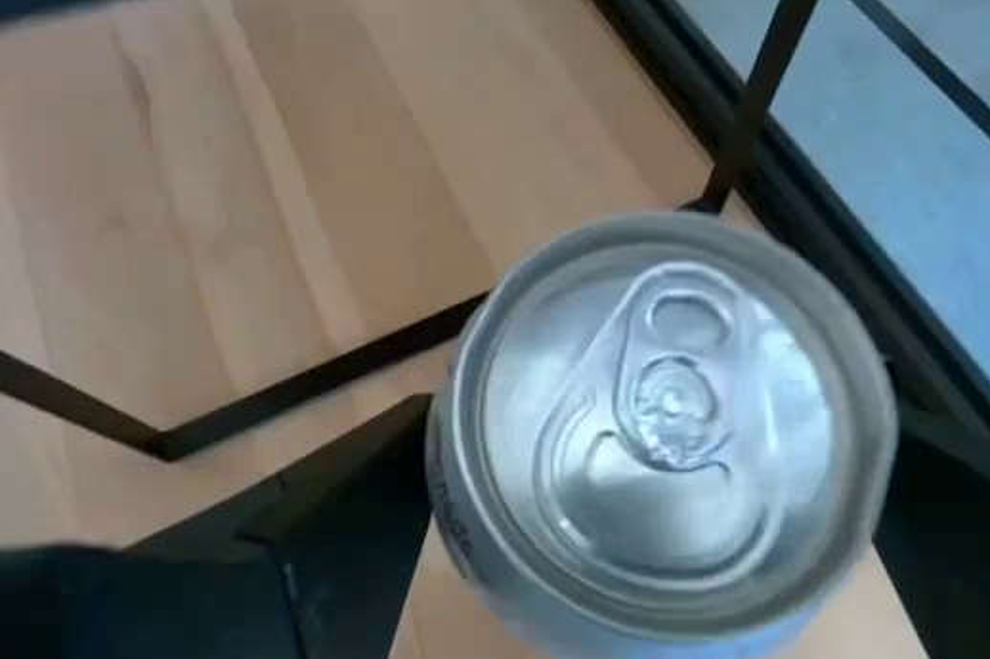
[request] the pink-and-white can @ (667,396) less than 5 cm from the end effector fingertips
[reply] yep
